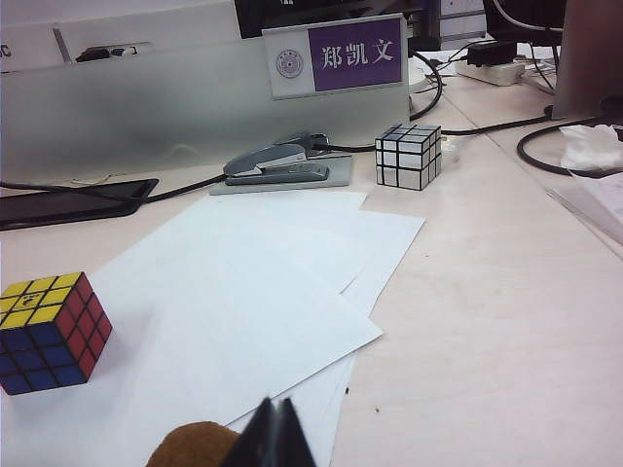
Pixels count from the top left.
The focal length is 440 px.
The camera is 22.7cm above the table.
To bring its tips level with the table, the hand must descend 14.9cm.
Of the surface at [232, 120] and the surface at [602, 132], the surface at [232, 120] is higher.
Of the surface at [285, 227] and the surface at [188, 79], the surface at [285, 227] is lower.
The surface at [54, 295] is 5.8cm above the table.
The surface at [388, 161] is 3.0cm above the table.
